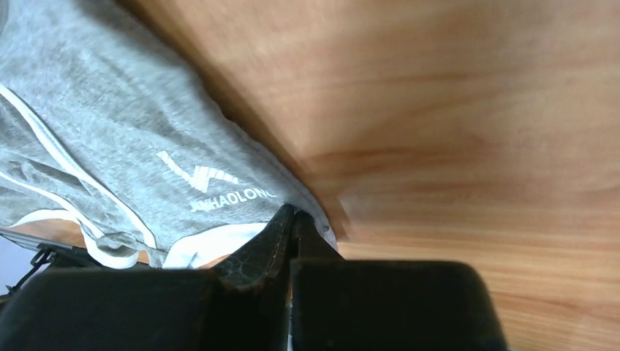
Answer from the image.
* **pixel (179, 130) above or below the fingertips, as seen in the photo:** above
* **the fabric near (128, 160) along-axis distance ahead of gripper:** 2.3 cm
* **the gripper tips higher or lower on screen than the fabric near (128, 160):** lower
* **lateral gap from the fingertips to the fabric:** 8.4 cm to the left
